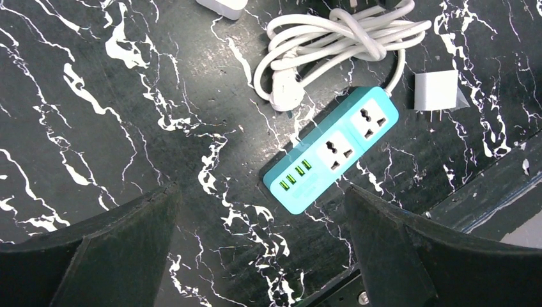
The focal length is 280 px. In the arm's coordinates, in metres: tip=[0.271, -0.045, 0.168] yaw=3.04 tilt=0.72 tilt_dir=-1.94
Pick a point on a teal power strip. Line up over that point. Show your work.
Teal power strip: pixel (351, 129)
Spot straight below the gripper: (231, 146)
Error right in the picture ≈ 0.122 m
Error up in the picture ≈ 0.018 m
Picture right, in the arm's axes = (cos(yaw), sin(yaw)) = (cos(3.04), sin(3.04)) = (-0.995, 0.101)
Picture up, in the arm's axes = (-sin(yaw), cos(yaw)) = (-0.101, -0.995)
Move = error right · picture right + error up · picture up = 0.122 · (-0.995, 0.101) + 0.018 · (-0.101, -0.995) = (-0.123, -0.006) m
Goal = tip + move = (0.271, -0.045) + (-0.123, -0.006) = (0.148, -0.051) m
Length of the move = √((-0.123)² + (-0.006)²) = 0.123 m
Lined up before moving (within 0.02 m)? 0.123 ≥ 0.02, so no
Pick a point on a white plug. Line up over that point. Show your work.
White plug: pixel (232, 14)
Spot straight below the gripper: (231, 146)
Error right in the picture ≈ 0.001 m
Error up in the picture ≈ 0.127 m
Picture right, in the arm's axes = (cos(yaw), sin(yaw)) = (cos(3.04), sin(3.04)) = (-0.995, 0.101)
Picture up, in the arm's axes = (-sin(yaw), cos(yaw)) = (-0.101, -0.995)
Move = error right · picture right + error up · picture up = 0.001 · (-0.995, 0.101) + 0.127 · (-0.101, -0.995) = (-0.014, -0.126) m
Goal = tip + move = (0.271, -0.045) + (-0.014, -0.126) = (0.257, -0.171) m
Length of the move = √((-0.014)² + (-0.126)²) = 0.127 m
Lined up before moving (within 0.02 m)? 0.127 ≥ 0.02, so no
